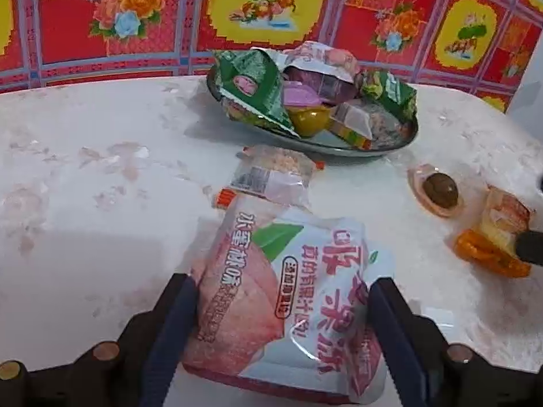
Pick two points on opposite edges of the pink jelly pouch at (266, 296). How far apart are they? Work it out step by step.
Physical span ≈ 5.8 cm
Endpoints: (200, 281), (365, 319)
Apparent span = sqrt((365 - 200)^2 + (319 - 281)^2) = 169 px
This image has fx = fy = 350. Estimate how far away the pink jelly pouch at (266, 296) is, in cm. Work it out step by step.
Depth = focal length * physical span / apparent span = 350 * 5.8 / 169 = 12.0 cm
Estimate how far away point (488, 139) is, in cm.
32.5
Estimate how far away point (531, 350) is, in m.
0.144
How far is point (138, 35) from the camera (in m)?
0.277
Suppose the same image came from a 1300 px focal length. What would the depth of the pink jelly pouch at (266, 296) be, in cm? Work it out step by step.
Depth = focal length * physical span / apparent span = 1300 * 5.8 / 169 = 44.6 cm
